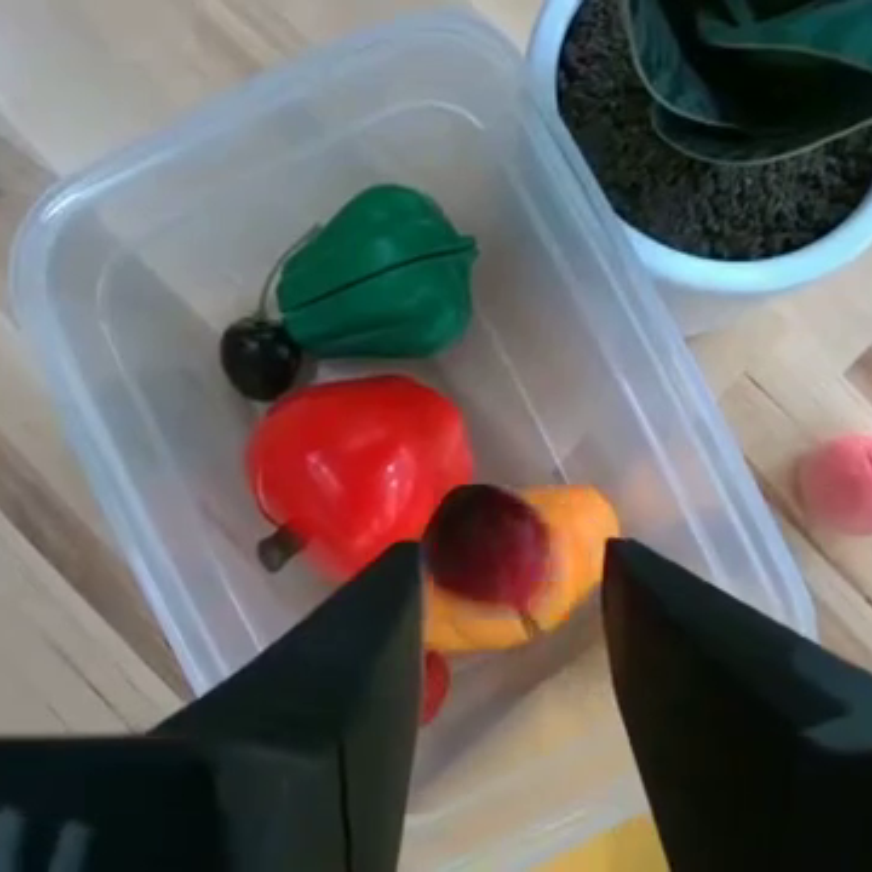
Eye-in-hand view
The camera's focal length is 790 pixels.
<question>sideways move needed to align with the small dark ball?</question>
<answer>left by 6.6 centimeters</answer>
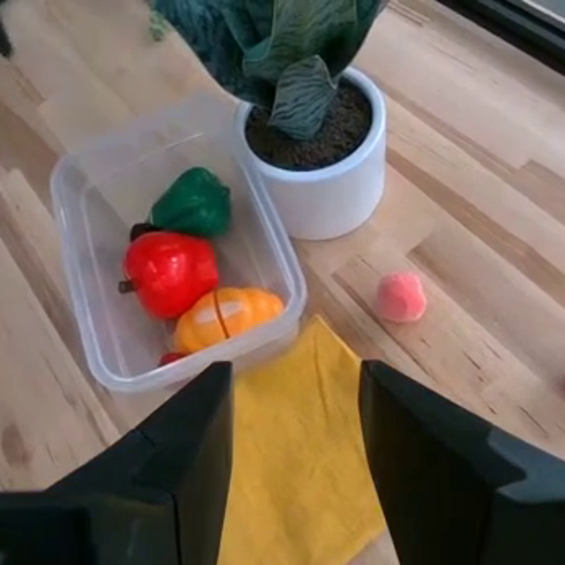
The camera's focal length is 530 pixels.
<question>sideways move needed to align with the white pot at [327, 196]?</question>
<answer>right by 3.4 centimeters</answer>
